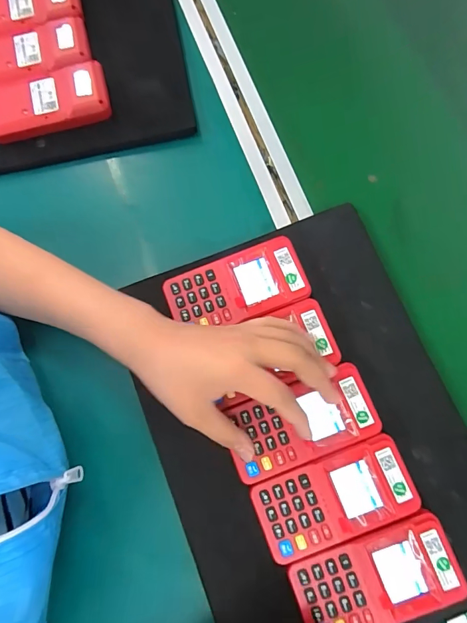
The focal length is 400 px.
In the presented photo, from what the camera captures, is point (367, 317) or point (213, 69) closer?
point (367, 317)

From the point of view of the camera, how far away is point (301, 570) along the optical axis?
0.983 feet

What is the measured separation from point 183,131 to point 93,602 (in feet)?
1.428

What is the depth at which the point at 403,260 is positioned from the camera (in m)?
0.780

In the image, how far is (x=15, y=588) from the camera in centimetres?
20.5

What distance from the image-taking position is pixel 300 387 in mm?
328

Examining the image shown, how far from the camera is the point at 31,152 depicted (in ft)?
1.328

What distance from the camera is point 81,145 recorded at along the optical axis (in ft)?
1.347

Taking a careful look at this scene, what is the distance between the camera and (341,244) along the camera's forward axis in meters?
0.377

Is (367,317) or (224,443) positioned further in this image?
(367,317)

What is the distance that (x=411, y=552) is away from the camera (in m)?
0.301

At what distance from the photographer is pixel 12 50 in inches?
16.28

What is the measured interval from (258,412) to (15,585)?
190mm

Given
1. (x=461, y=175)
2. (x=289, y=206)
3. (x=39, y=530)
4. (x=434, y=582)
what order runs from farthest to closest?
(x=461, y=175), (x=289, y=206), (x=434, y=582), (x=39, y=530)

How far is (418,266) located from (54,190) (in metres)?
0.642

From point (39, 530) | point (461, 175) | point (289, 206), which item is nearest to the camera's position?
point (39, 530)

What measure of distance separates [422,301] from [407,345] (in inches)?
18.36

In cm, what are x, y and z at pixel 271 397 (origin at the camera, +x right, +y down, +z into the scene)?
(2.6, 6.0, 27.6)

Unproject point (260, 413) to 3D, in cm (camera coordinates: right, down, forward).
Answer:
(2.2, 8.4, 32.5)

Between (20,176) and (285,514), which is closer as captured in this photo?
(285,514)

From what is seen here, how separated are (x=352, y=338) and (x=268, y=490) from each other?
0.490 ft

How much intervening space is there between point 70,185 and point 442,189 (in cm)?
59.6

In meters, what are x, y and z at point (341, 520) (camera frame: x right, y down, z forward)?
(0.083, 0.161, 0.306)
